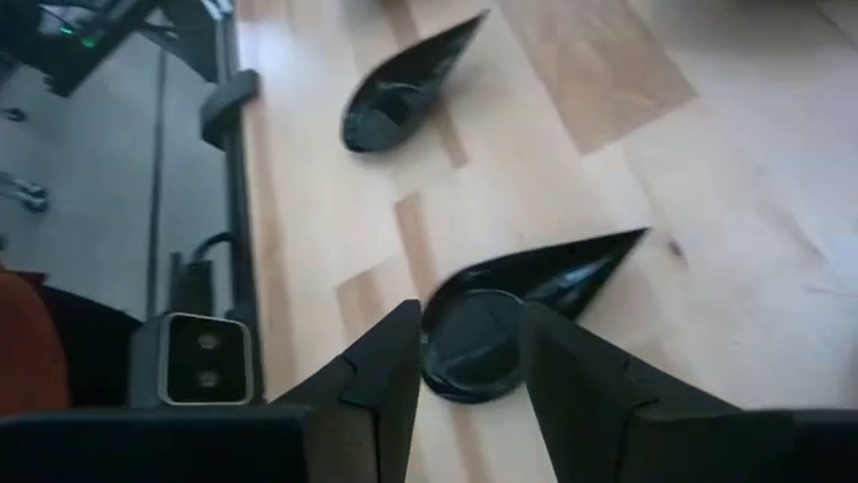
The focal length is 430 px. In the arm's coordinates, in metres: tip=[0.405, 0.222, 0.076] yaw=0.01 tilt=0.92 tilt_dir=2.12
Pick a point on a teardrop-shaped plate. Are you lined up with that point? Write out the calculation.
Teardrop-shaped plate: pixel (394, 95)
Going straight down, the gripper lands at: (559, 350)
Error right in the image ≈ -0.065 m
Error up in the image ≈ 0.134 m
Image right, in the arm's axes = (cos(yaw), sin(yaw)) = (cos(0.01), sin(0.01)) = (1.000, 0.010)
Image up, in the arm's axes = (-sin(yaw), cos(yaw)) = (-0.010, 1.000)
Move = error right * image right + error up * image up = -0.065 * (1.000, 0.010) + 0.134 * (-0.010, 1.000) = (-0.066, 0.133) m
Goal = tip + move = (0.405, 0.222) + (-0.066, 0.133) = (0.339, 0.355) m
Length of the move = sqrt((-0.066)^2 + 0.133^2) = 0.148 m
Lined up (within 0.02 m)? 0.148 >= 0.02, so no
